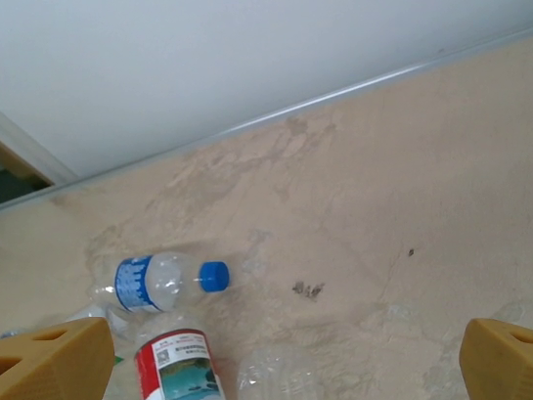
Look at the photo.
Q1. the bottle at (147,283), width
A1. About 6.0cm.

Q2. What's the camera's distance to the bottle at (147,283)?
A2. About 38.2cm.

